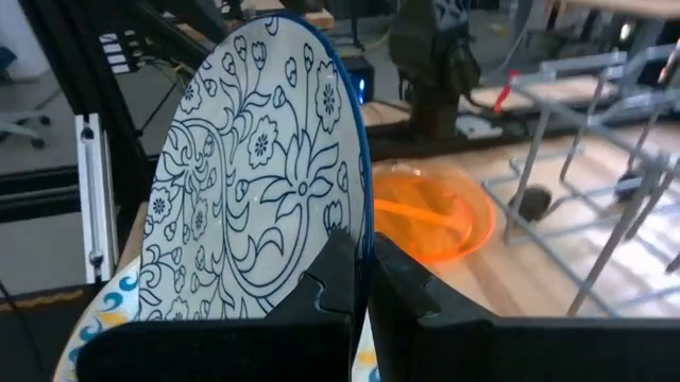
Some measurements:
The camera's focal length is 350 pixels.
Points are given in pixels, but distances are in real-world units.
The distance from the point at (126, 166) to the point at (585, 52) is 411.8 centimeters.
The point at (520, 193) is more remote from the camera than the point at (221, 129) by 14.8 centimeters.
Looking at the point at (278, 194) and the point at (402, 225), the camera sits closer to the point at (278, 194).
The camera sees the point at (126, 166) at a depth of 35.2 centimeters.
